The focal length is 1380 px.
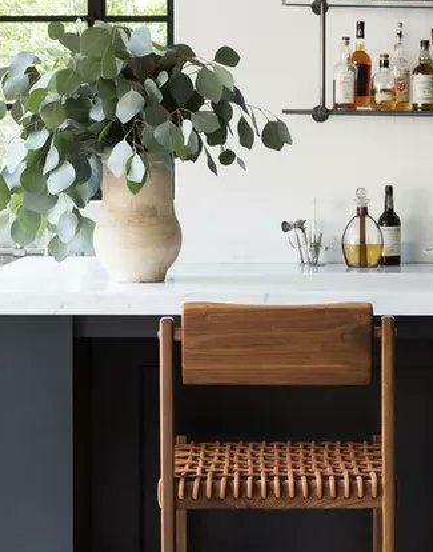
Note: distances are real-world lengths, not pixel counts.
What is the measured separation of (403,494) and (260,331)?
2.37 ft

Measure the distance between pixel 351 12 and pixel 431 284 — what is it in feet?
6.78

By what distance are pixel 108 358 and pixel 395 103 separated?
2009 millimetres

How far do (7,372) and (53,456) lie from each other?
0.61ft

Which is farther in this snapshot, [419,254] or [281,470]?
[419,254]

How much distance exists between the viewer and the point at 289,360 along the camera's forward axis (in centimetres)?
236

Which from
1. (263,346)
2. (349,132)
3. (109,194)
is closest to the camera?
(263,346)

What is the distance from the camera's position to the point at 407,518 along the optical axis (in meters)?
2.90

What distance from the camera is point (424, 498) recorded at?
2894mm

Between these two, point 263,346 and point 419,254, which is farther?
point 419,254

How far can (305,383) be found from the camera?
2.36 metres

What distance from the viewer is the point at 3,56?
18.1ft

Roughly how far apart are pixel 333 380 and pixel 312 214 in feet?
7.96

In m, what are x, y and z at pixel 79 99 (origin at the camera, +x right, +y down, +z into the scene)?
(-0.27, -0.35, 2.76)

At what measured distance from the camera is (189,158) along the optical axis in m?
2.63

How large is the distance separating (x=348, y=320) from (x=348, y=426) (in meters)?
0.59

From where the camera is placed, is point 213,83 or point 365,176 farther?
point 365,176

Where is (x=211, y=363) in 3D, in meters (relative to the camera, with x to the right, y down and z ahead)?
(-0.01, 0.15, 2.37)

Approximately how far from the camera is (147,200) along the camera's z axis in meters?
2.77

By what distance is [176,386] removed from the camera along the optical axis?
9.57ft

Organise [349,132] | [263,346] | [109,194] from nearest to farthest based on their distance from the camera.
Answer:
[263,346]
[109,194]
[349,132]

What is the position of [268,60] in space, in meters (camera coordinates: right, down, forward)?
(0.18, -0.73, 4.69)

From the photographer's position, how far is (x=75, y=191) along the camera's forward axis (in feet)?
9.04
